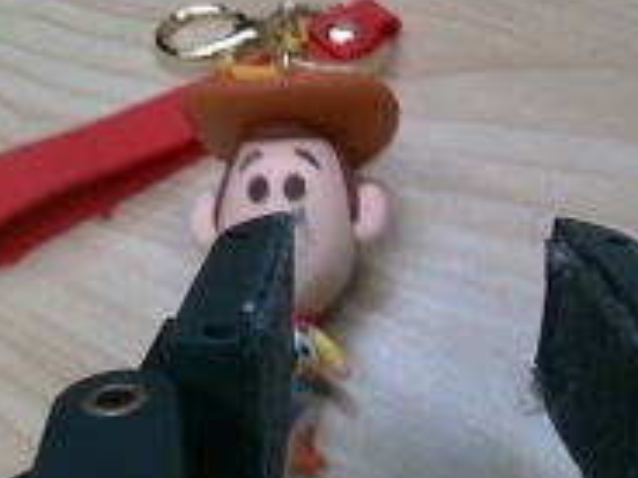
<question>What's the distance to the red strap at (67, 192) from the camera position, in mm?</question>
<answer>It's 162 mm away.</answer>
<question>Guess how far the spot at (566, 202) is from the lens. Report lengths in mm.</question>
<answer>Roughly 151 mm from the viewpoint.</answer>
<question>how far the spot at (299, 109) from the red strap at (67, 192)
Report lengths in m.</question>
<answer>~0.058 m</answer>
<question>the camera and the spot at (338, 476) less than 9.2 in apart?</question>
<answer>yes</answer>
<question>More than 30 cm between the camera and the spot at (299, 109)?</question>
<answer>no</answer>
